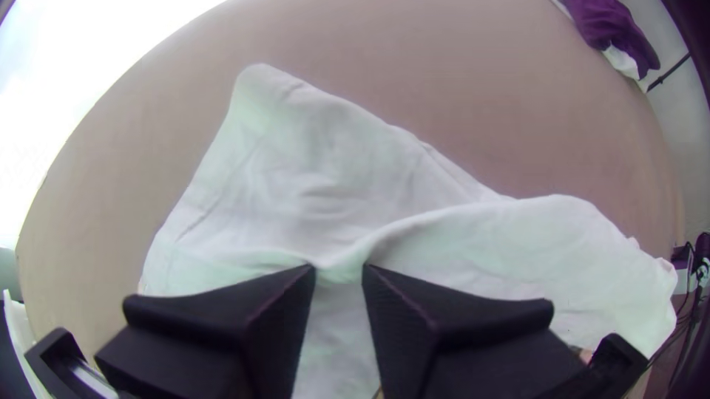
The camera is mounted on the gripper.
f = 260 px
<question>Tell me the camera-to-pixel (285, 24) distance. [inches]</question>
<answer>The estimated depth of pixel (285, 24) from the camera is 6.7 inches.</answer>
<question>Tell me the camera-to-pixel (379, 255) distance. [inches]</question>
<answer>The estimated depth of pixel (379, 255) from the camera is 4.8 inches.</answer>
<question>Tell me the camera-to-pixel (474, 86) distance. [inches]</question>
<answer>The estimated depth of pixel (474, 86) from the camera is 6.1 inches.</answer>
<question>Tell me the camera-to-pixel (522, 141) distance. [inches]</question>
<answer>The estimated depth of pixel (522, 141) from the camera is 5.8 inches.</answer>
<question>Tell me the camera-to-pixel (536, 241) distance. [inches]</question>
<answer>The estimated depth of pixel (536, 241) from the camera is 4.6 inches.</answer>
